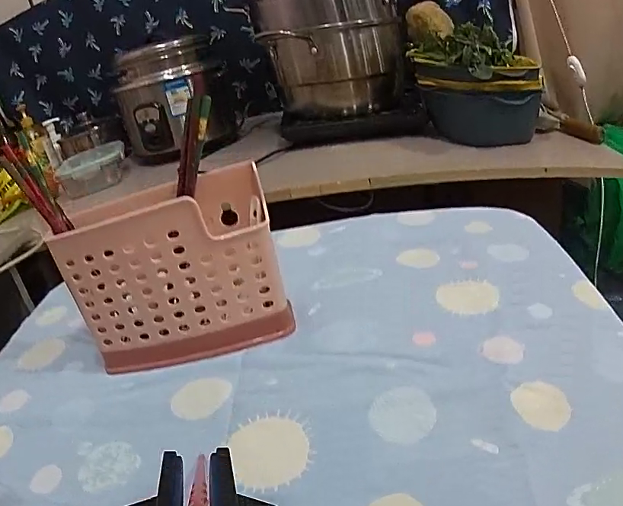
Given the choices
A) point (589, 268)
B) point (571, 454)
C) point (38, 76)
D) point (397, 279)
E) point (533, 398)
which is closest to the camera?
point (571, 454)

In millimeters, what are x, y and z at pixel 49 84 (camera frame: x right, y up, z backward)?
(-714, 530, -1169)

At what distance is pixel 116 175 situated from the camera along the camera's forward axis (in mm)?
915

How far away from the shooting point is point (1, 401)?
387mm

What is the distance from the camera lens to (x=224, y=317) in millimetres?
405

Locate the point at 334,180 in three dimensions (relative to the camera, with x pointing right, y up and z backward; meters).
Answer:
(0.036, 0.107, -0.692)

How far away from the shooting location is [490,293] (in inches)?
16.93

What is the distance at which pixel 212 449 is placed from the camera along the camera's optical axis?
30.7 centimetres

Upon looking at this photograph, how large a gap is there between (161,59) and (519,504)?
0.96 metres

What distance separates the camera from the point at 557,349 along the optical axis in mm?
346

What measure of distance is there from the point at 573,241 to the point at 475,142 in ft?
1.03

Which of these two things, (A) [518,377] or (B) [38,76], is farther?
(B) [38,76]

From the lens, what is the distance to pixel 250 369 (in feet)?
1.24

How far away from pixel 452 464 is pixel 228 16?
1147mm

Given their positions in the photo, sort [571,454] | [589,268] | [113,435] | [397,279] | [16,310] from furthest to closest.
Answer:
[589,268] > [16,310] > [397,279] > [113,435] > [571,454]

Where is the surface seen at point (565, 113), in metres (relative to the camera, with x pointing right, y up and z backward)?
(0.649, 0.373, -1.028)

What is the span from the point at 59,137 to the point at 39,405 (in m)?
1.00

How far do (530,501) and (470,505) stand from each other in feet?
0.13

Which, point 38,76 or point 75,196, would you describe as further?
point 38,76

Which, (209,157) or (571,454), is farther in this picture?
(209,157)

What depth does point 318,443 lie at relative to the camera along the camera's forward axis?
29.9 cm

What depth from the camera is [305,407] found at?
33.1 cm

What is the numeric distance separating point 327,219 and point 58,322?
41.5cm
